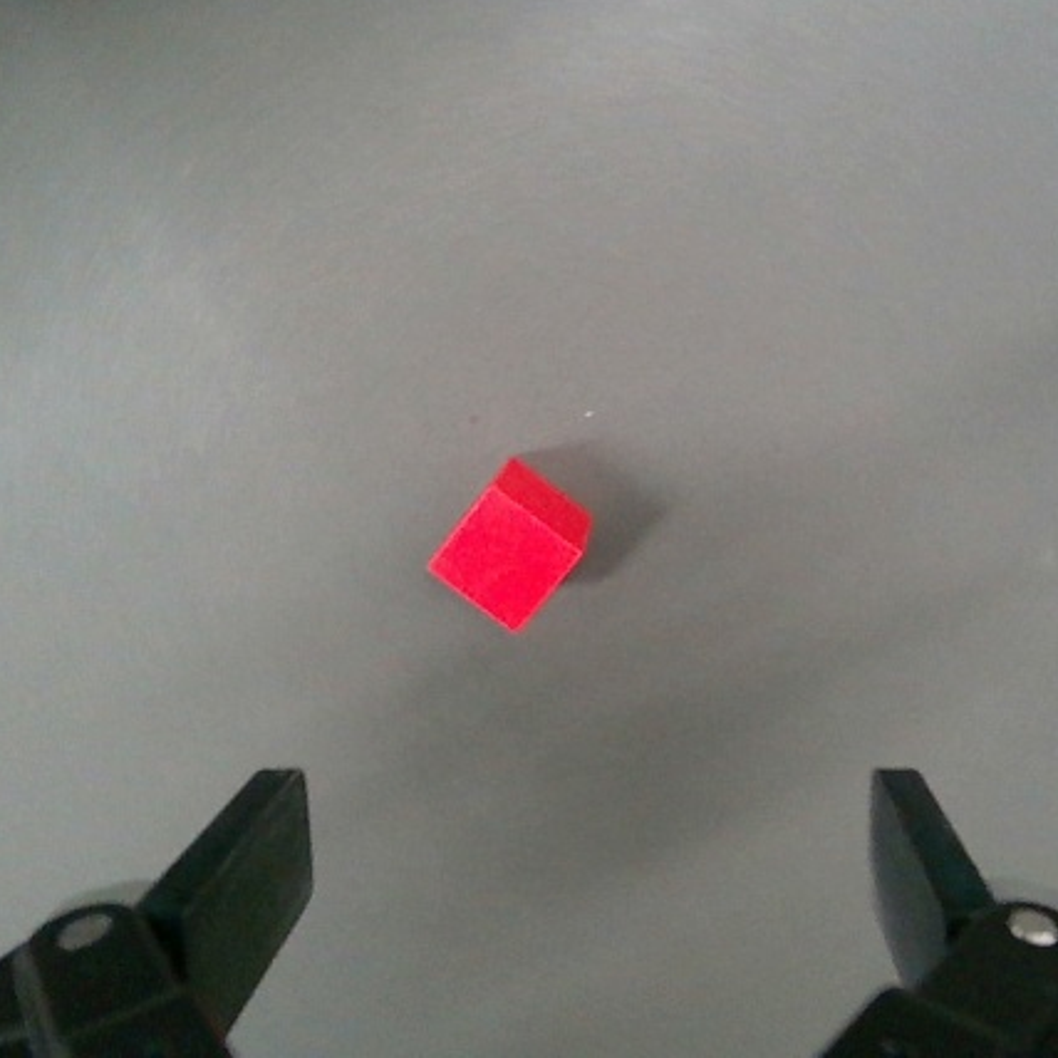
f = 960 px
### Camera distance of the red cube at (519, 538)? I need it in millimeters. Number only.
291

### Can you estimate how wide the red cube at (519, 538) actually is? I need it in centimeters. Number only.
3

